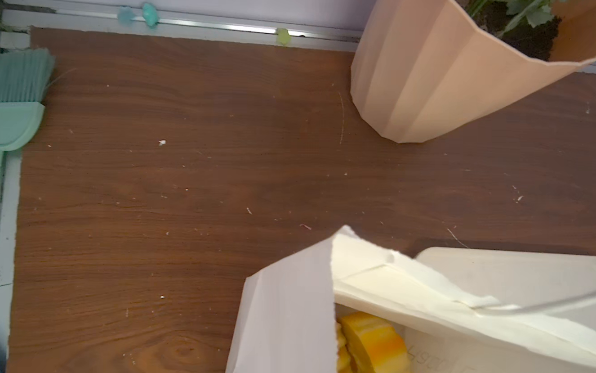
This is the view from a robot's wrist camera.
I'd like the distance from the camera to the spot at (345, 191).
424 mm

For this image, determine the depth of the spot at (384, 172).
448 mm

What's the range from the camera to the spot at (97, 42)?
390 mm

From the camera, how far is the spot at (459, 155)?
488 mm

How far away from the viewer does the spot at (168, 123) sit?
384 mm

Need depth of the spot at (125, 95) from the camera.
380 mm

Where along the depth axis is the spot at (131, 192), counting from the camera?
345 mm

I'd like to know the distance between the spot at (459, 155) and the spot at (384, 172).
121 mm

